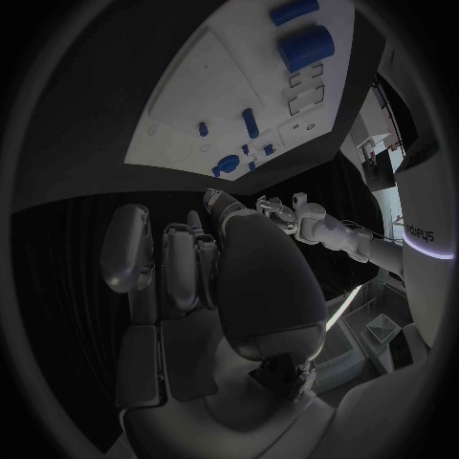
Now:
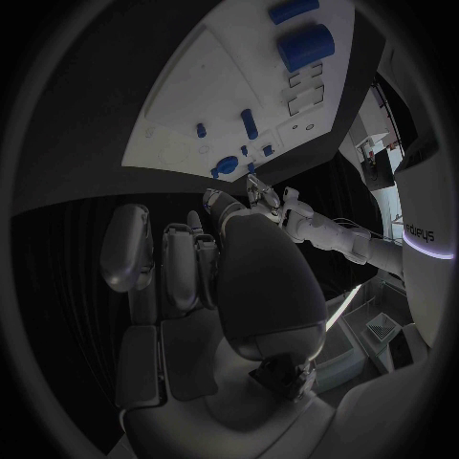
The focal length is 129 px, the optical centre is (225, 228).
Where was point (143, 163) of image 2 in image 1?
[146, 160]
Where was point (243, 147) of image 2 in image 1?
[244, 146]
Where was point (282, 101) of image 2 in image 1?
[283, 101]
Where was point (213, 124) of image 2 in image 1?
[215, 123]
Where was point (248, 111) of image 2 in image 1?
[249, 110]
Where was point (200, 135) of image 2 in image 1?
[202, 134]
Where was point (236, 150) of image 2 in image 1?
[237, 149]
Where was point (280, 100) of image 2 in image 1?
[281, 100]
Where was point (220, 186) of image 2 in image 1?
[221, 185]
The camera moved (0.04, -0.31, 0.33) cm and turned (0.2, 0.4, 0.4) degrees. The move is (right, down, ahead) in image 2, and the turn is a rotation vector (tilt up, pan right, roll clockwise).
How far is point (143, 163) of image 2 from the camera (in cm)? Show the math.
In image 1: (146, 160)
Lens distortion: too large to triangulate
Estimated depth ≈ 19.9 cm
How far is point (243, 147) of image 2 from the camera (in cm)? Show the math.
In image 1: (244, 146)
Lens distortion: too large to triangulate
Estimated depth ≈ 28.1 cm
